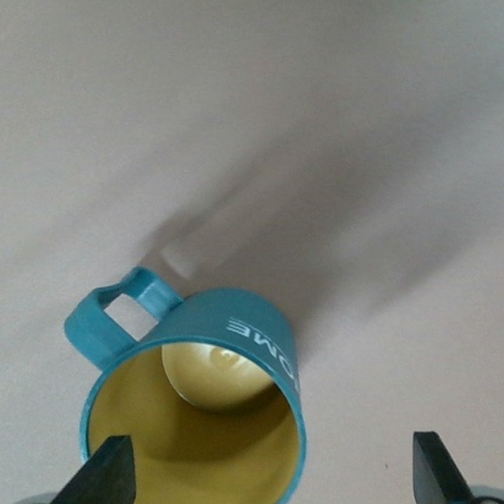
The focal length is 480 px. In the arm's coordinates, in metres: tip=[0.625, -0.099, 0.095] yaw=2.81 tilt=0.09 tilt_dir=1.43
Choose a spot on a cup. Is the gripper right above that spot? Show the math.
Cup: pixel (198, 444)
Spot straight below the gripper: (280, 341)
Offset right in the picture ≈ -0.041 m
Offset up in the picture ≈ -0.038 m
Picture right, in the arm's axes = (cos(yaw), sin(yaw)) = (cos(2.81), sin(2.81)) = (-0.946, 0.326)
Picture up, in the arm's axes = (-sin(yaw), cos(yaw)) = (-0.326, -0.946)
Move = offset right × picture right + offset up × picture up = -0.041 × (-0.946, 0.326) + (-0.038) × (-0.326, -0.946) = (0.051, 0.023) m
Goal = tip + move = (0.625, -0.099) + (0.051, 0.023) = (0.676, -0.076) m
Length of the move = √(0.051² + 0.023²) = 0.056 m
Lined up (within 0.02 m)? 0.056 ≥ 0.02, so no
